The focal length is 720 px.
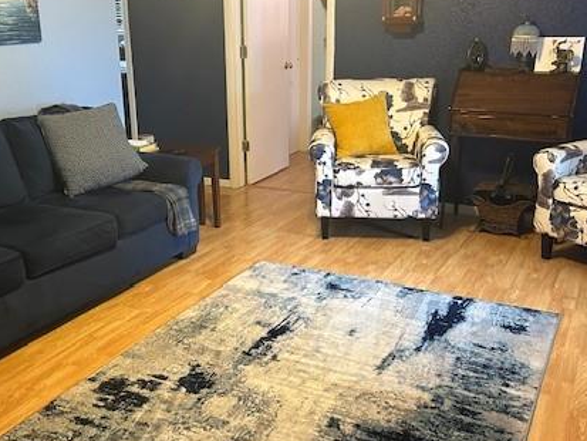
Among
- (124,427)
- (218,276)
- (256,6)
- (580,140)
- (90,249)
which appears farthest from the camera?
(256,6)

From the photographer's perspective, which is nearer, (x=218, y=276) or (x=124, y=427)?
(x=124, y=427)

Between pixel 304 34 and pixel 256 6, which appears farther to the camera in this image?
pixel 304 34

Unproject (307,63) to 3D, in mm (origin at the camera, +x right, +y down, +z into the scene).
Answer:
(129, -1467, 6725)

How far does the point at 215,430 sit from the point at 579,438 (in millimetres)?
1199

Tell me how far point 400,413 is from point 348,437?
0.81 feet

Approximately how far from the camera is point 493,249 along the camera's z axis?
4.31m

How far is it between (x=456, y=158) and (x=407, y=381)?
233 cm

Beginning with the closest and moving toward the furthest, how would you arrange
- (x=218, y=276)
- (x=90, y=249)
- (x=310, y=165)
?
(x=90, y=249) < (x=218, y=276) < (x=310, y=165)

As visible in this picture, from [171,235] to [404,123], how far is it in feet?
5.86

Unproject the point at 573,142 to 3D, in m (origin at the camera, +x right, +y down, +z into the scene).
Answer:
(1.61, -0.45, 4.26)

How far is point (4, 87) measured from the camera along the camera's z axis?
3.86 m

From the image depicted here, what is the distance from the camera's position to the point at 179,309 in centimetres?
338

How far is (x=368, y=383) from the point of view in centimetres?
271

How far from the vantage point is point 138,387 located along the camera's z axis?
104 inches

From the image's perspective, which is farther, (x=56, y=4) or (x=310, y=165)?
(x=310, y=165)

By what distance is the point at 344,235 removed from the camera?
4.56 metres

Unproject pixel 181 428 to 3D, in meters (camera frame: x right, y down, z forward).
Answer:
(-0.38, 0.71, 2.39)

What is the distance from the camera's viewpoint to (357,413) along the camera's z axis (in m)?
2.51

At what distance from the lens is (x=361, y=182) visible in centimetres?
425

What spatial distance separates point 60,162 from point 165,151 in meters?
1.03

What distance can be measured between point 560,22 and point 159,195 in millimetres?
2664

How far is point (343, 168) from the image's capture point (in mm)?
4271
